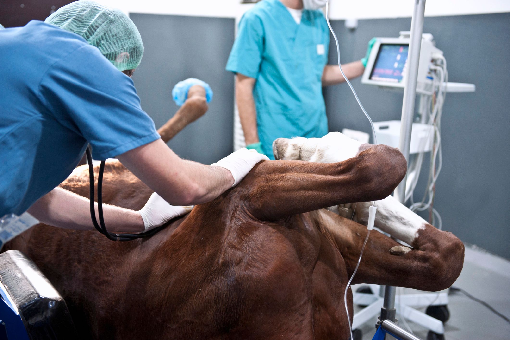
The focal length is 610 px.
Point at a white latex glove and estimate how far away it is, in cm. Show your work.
Position in the image: (240, 163)
Edges: (211, 166), (264, 154)
Size in pixels = √((264 - 211)² + (166 - 154)²) = 54 px
True size ≈ 15.5 cm
Distance from the camera = focal length × true size / size in pixels = 610 × 15.5 / 54 = 175.1 cm
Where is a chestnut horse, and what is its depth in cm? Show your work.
Position in the image: (241, 255)
Edges: (9, 246), (458, 239)
Size in pixels = √((458 - 9)² + (246 - 239)²) = 449 px
True size ≈ 132.0 cm
Distance from the camera = focal length × true size / size in pixels = 610 × 132.0 / 449 = 179.3 cm
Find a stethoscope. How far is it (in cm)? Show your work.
Position in the image: (99, 207)
Edges: (85, 151), (129, 240)
Size in pixels = √((129 - 85)² + (240 - 151)²) = 99 px
True size ≈ 27.6 cm
Distance from the camera = focal length × true size / size in pixels = 610 × 27.6 / 99 = 170.1 cm
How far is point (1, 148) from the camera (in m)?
1.431
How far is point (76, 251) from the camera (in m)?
2.023
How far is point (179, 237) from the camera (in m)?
1.839
